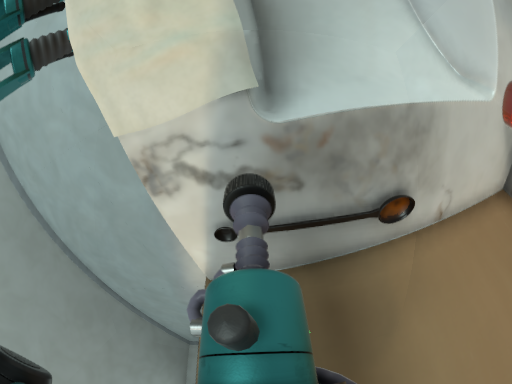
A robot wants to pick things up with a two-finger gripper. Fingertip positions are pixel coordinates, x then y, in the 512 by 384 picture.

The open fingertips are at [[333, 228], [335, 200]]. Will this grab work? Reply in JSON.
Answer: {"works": true}

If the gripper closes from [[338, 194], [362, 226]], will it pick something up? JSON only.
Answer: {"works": true}

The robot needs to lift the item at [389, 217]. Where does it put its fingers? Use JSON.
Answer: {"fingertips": [[346, 223], [347, 201]]}

